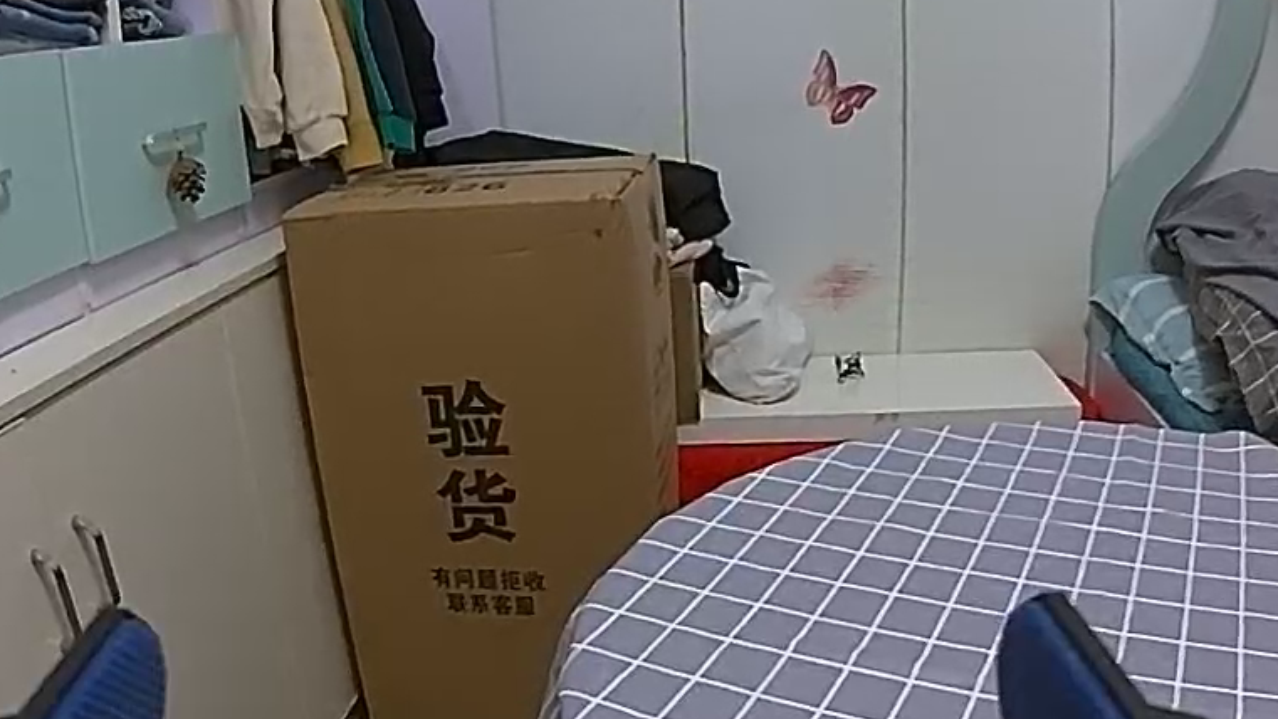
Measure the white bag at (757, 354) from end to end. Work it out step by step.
Real size ≈ 23.2 cm
Endpoints: (749, 268), (762, 402)
Size in pixels = sqrt((762 - 749)^2 + (402 - 268)^2) = 135 px
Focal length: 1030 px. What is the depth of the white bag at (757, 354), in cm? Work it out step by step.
Distance from the camera = focal length * real size / size in pixels = 1030 * 23.2 / 135 = 177.0 cm
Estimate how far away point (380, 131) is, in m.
1.475
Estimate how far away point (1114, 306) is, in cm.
171.2
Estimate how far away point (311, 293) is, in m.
1.277
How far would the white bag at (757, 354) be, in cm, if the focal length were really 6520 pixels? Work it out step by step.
Distance from the camera = focal length * real size / size in pixels = 6520 * 23.2 / 135 = 1120.5 cm
